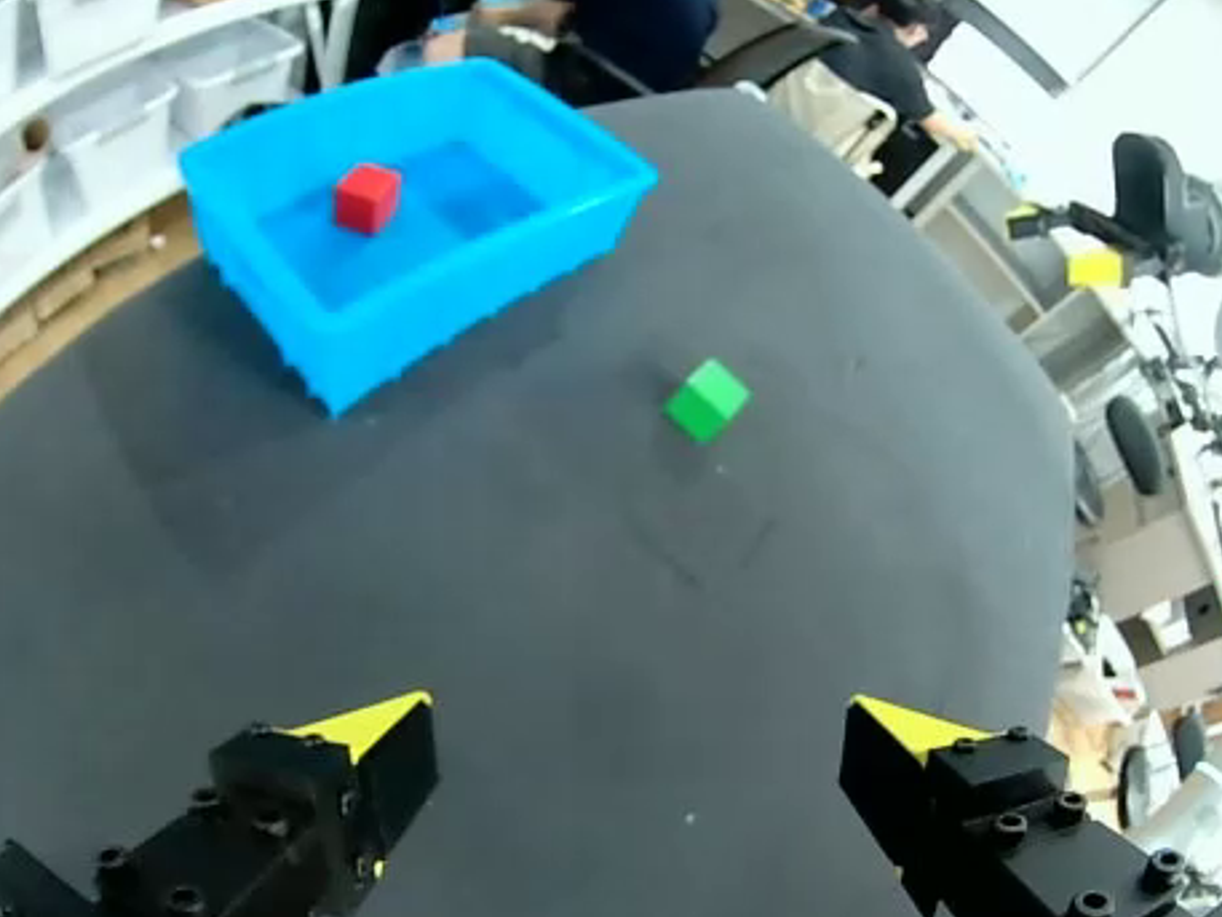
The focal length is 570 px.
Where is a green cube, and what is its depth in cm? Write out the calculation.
Pixel: (712, 391)
Opposite edges: (681, 427), (734, 374)
Size in the image = sqrt((734 - 681)**2 + (427 - 374)**2) = 75 px
True size ~ 4.2 cm
Distance = focal length * true size / size in the image = 570 * 4.2 / 75 = 31.9 cm
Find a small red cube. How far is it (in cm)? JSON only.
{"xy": [367, 196], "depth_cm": 25.4}
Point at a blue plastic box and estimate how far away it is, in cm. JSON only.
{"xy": [522, 191], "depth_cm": 34.5}
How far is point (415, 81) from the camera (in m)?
0.264
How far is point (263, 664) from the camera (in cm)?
17.8
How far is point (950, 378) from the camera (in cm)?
50.4
